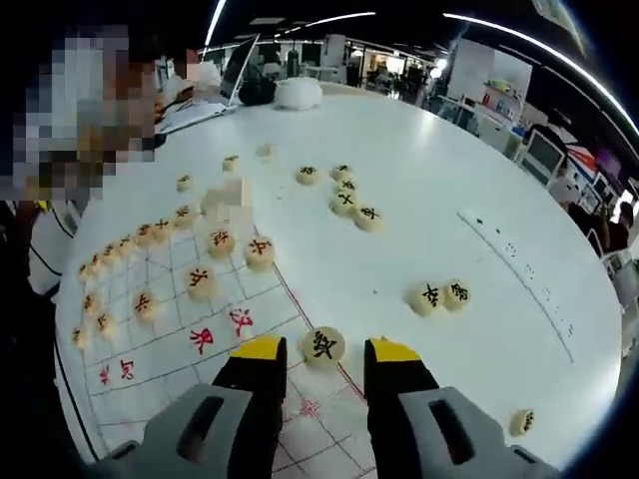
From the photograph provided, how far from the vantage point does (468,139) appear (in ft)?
1.697

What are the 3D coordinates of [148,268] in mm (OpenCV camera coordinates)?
(-175, 28, 151)

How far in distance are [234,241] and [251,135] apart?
0.287 metres

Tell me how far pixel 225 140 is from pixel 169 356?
0.380 m

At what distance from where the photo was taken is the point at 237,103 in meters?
0.542

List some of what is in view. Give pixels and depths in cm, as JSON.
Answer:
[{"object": "red-marked grid", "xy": [201, 330], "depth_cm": 12.5}, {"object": "black character", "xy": [324, 345], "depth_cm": 11.7}, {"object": "large round white table", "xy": [479, 171], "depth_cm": 34.4}]

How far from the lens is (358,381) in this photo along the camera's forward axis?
4.42 inches

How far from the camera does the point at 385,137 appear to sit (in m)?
0.386

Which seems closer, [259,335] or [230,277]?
[259,335]

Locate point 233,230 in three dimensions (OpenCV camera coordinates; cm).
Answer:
(-9.0, -1.0, 19.1)

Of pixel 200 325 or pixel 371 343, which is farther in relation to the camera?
pixel 200 325

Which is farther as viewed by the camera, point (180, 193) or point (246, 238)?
point (180, 193)

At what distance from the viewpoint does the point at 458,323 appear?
0.138 meters

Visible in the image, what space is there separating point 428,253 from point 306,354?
0.144 meters

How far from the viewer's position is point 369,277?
16.6 cm

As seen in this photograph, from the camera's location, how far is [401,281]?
16.4cm

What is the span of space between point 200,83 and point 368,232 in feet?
5.440

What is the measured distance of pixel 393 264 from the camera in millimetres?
176
